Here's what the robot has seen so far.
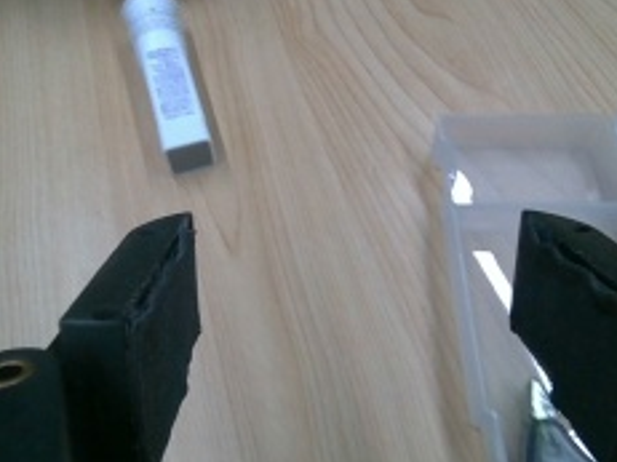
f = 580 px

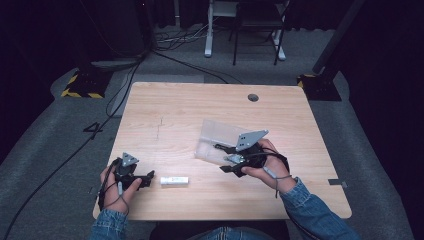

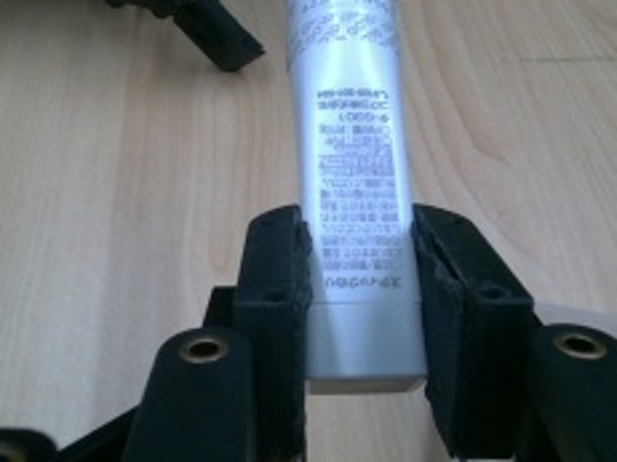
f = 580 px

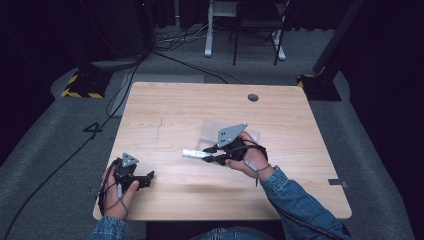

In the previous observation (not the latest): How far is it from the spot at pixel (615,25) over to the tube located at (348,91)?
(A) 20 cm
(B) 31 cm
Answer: B
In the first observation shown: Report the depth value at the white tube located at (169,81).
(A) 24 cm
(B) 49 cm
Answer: A
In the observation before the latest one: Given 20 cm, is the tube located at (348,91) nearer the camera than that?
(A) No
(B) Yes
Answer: B
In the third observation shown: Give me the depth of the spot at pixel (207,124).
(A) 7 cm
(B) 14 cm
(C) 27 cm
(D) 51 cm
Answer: C
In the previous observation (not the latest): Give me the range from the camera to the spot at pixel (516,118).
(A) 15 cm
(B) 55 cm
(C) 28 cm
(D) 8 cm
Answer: C
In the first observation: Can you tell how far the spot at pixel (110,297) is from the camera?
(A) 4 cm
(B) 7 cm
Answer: B
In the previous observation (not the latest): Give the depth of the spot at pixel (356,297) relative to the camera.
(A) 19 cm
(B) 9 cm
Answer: B
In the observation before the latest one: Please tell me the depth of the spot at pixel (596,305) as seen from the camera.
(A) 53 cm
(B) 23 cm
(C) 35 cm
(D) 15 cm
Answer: B
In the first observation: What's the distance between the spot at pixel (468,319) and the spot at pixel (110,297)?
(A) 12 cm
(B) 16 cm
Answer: B
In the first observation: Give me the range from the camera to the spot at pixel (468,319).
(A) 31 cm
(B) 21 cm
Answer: B
